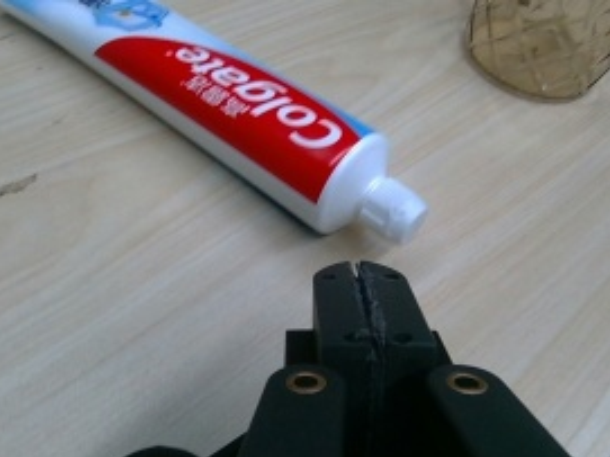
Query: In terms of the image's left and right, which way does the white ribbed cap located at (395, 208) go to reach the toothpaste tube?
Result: left
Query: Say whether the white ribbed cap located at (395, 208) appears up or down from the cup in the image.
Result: down
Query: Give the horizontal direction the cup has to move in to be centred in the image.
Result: left
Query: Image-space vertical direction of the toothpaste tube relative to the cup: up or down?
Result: down
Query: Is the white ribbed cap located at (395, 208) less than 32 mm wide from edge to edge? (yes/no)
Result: yes
